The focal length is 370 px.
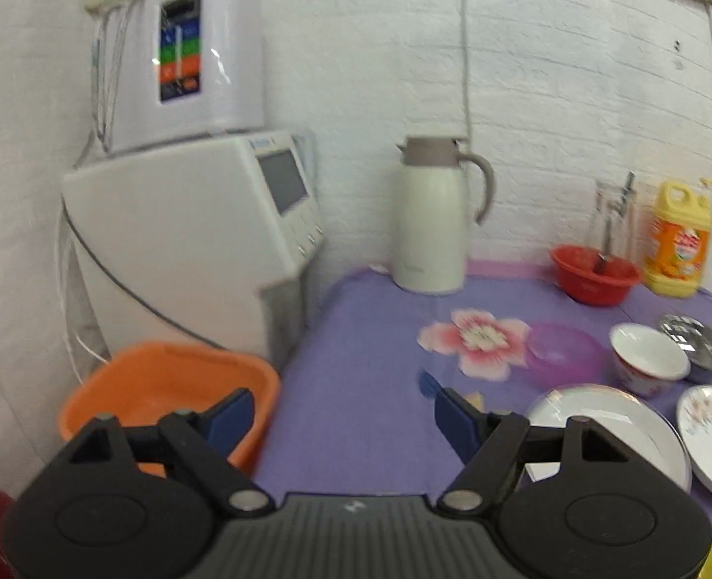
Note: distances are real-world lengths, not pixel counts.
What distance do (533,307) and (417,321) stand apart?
0.198 meters

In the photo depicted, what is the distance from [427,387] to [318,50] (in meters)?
0.610

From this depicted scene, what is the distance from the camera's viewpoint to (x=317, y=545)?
0.047 metres

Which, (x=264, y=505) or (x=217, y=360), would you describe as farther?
(x=217, y=360)

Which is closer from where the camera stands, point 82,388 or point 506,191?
point 82,388

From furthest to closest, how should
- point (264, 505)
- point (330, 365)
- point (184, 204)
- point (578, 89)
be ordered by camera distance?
point (578, 89) → point (184, 204) → point (330, 365) → point (264, 505)

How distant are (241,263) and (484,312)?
1.200 feet

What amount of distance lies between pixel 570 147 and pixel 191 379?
2.729 feet

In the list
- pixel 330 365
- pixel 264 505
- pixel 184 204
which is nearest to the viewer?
pixel 264 505

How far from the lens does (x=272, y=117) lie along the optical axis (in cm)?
64.2

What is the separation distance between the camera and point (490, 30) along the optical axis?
1.698 feet

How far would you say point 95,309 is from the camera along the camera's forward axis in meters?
0.599

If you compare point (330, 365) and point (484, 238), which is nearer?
point (330, 365)

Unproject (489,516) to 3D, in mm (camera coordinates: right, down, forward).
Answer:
(25, 43, 56)

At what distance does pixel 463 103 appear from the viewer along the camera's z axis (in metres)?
0.588

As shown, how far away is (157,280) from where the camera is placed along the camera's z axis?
0.544 m

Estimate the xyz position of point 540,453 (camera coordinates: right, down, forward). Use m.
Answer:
(0.052, 0.046, 0.086)

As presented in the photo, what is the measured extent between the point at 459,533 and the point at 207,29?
0.590 m

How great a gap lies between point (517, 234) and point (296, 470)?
600 mm

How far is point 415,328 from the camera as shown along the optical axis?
490 millimetres

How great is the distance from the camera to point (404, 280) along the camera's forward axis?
0.609 m

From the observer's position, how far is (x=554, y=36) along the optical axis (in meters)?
0.494

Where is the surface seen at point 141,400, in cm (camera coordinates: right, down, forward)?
(-39.6, 19.8, 56.4)
